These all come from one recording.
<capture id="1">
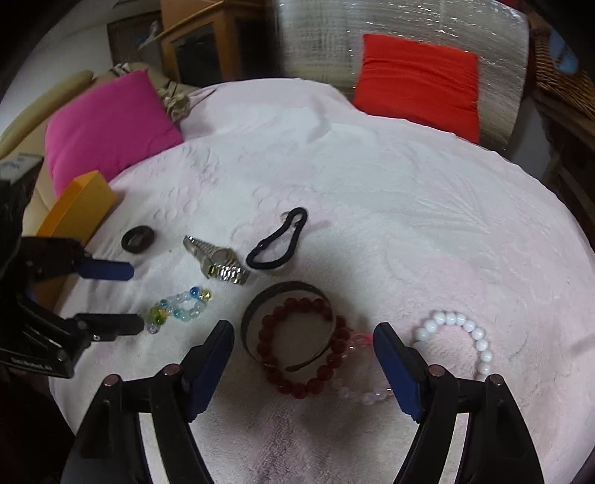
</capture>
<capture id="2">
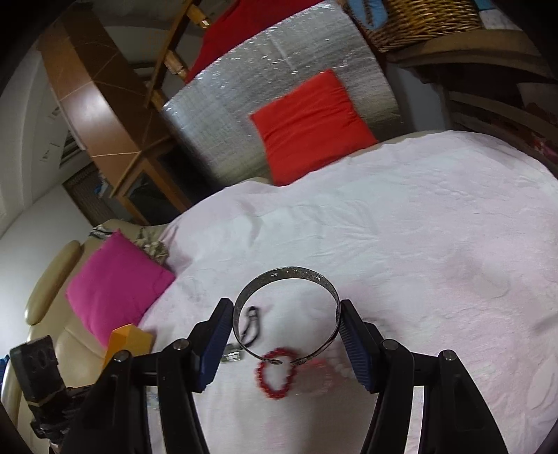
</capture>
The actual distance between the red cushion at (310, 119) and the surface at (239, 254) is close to 562 mm.
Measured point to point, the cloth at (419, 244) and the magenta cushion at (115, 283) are 799 mm apart.
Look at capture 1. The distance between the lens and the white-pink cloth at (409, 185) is 235 mm.
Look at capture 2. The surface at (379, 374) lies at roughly 62 mm from the camera.
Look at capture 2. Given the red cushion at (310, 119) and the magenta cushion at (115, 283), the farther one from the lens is the red cushion.
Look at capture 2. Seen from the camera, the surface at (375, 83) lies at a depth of 627 mm.
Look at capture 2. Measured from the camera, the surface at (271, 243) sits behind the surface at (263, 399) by 237 mm.
